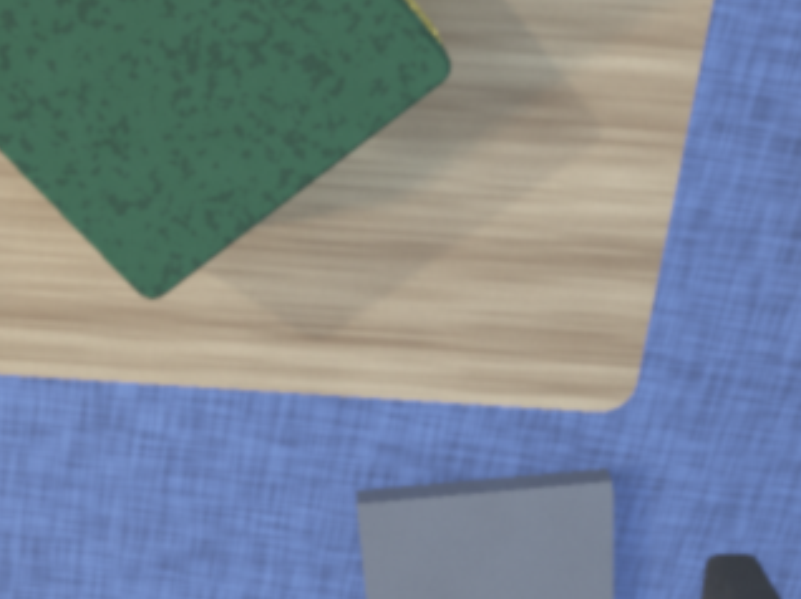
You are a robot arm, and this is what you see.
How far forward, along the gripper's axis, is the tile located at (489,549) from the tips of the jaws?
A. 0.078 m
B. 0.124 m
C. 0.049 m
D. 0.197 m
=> B. 0.124 m
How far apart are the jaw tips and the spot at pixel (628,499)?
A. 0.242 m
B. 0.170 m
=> B. 0.170 m
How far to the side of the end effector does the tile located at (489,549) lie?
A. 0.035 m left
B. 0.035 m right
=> B. 0.035 m right
